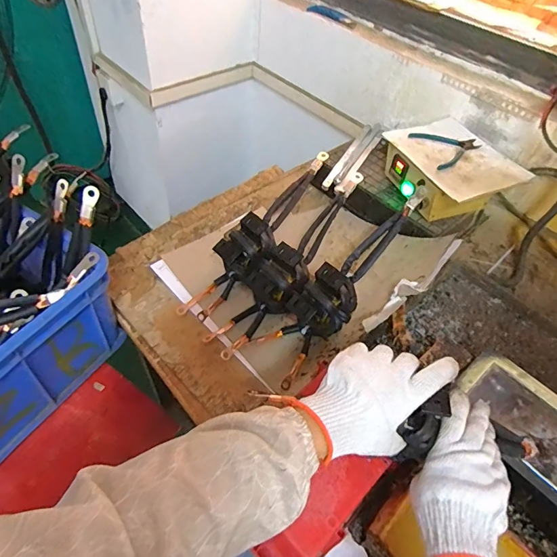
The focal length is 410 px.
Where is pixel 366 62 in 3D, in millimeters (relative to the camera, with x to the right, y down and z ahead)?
(222, -547, 1034)

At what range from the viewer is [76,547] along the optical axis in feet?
0.81

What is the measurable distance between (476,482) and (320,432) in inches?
6.71

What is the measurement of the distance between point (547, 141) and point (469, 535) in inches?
29.53

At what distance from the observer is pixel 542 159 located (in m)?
0.84

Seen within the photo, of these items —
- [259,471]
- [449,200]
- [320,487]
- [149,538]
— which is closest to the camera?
[149,538]

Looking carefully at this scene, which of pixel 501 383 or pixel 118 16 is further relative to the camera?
pixel 118 16

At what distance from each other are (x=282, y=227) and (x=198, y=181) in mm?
777

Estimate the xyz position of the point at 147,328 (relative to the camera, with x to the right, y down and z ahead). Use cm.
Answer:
(-22.8, 8.8, 71.3)

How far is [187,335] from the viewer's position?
0.71m

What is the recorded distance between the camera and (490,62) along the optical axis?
894mm

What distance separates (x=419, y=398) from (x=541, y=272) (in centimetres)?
61.7

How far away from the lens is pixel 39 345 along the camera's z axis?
576 mm

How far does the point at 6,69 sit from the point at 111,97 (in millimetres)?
283

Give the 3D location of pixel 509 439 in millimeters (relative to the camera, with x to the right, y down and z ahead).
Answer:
(297, 207, 527)

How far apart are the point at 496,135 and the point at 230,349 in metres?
0.71

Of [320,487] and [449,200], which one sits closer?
[320,487]

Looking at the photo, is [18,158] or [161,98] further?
[161,98]

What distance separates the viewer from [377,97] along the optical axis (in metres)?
1.04

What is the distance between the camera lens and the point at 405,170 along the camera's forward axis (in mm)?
859

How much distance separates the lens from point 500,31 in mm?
857

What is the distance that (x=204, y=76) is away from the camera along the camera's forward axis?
4.134 ft

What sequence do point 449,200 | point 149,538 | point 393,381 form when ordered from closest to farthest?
1. point 149,538
2. point 393,381
3. point 449,200
